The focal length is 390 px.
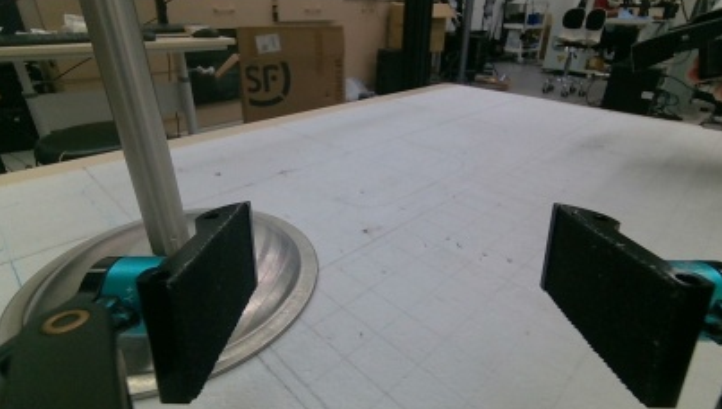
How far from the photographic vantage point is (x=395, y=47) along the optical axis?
285.2cm

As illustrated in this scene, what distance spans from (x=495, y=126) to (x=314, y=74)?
3.778 feet

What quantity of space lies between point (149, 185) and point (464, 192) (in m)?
0.25

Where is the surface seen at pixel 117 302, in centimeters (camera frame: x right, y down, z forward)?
(-4.1, 1.7, 6.6)

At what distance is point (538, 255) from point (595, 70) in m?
3.32

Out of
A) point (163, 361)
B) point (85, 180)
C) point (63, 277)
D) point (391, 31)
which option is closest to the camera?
point (163, 361)

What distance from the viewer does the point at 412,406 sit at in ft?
0.49

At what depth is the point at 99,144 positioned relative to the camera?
0.70 m

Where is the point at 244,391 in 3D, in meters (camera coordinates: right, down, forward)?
(-0.046, 0.075, 0.154)

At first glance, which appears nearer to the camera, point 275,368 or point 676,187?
point 275,368

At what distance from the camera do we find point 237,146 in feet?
1.51

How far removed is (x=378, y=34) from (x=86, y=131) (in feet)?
7.83

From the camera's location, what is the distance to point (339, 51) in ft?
5.30

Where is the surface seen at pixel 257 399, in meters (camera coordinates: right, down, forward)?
(-0.041, 0.076, 0.151)

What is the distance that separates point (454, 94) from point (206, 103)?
59.72 inches

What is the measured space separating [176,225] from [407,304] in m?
0.12

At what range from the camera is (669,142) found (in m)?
0.51

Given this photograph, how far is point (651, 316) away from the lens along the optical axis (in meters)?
0.06

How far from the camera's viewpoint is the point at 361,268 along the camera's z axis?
236mm

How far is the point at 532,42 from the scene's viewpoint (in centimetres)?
342.8

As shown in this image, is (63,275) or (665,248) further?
(665,248)

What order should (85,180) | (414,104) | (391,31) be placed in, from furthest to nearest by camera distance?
(391,31), (414,104), (85,180)

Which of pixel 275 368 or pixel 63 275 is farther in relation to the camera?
pixel 63 275
